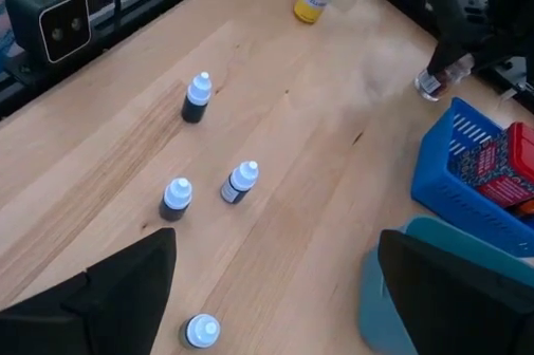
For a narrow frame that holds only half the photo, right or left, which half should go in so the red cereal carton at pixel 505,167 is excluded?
Left.
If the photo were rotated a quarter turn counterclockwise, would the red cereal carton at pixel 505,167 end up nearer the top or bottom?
Top.
